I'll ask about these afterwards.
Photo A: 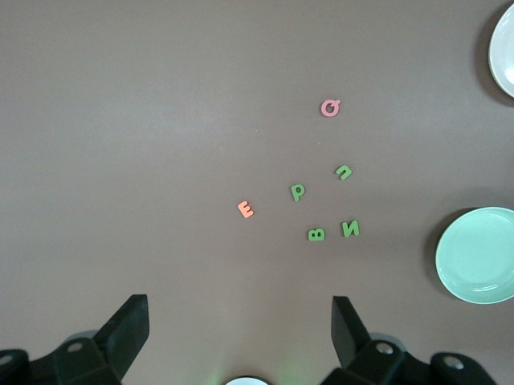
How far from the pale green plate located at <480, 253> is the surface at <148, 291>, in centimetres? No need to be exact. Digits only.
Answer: 70
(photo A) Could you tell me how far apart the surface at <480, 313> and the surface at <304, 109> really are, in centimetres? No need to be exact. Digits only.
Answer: 56
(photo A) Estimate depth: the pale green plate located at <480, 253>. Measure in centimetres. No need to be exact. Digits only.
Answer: 63
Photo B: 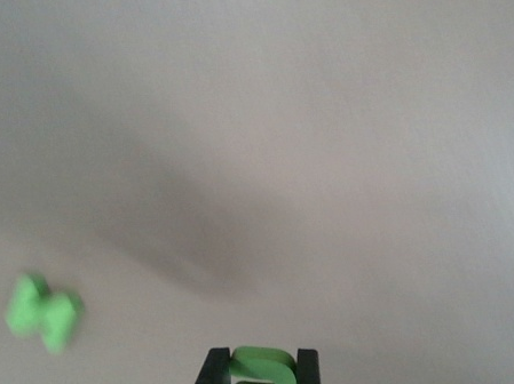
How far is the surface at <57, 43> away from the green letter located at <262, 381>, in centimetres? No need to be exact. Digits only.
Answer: 17
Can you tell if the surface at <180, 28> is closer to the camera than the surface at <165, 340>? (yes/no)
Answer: yes
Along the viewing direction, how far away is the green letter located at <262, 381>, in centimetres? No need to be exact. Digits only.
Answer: 15
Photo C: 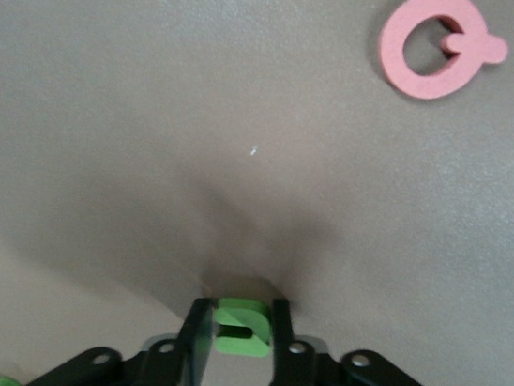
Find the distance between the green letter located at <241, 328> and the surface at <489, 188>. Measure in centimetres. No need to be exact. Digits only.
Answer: 11
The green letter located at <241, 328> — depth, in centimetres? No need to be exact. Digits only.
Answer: 16
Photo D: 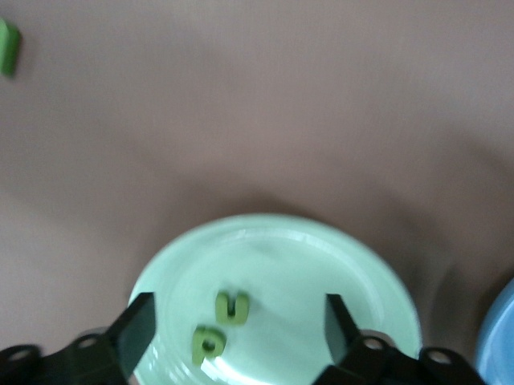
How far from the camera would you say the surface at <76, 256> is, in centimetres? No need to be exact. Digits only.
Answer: 23
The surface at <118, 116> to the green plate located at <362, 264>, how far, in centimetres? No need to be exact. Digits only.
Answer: 18
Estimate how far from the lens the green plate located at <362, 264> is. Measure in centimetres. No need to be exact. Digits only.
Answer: 19
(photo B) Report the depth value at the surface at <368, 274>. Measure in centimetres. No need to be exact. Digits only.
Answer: 21
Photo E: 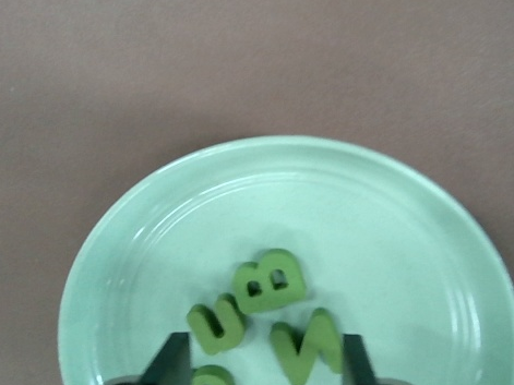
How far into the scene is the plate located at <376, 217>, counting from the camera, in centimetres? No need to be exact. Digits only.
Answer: 18
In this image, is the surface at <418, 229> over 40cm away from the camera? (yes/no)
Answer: no
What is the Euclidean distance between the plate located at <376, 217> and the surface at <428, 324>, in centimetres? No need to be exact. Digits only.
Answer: 6
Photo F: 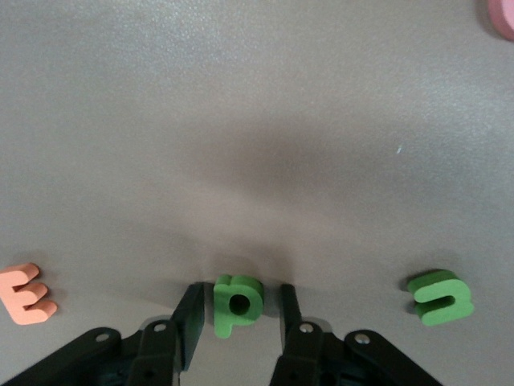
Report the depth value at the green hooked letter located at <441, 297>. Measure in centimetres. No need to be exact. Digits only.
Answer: 14
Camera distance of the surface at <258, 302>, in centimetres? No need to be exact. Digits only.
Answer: 15
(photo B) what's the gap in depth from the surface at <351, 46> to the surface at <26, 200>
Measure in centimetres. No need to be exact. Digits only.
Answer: 4
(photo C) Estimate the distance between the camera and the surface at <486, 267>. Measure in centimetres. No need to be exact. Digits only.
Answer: 14
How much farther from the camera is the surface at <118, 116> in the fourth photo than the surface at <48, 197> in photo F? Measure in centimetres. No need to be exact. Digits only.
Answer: 5
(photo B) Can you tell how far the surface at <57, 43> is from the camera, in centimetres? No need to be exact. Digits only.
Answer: 21
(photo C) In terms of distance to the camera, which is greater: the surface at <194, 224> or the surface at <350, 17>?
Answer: surface at <194, 224>
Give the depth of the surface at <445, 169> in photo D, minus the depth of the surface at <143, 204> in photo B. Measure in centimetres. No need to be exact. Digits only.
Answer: -3
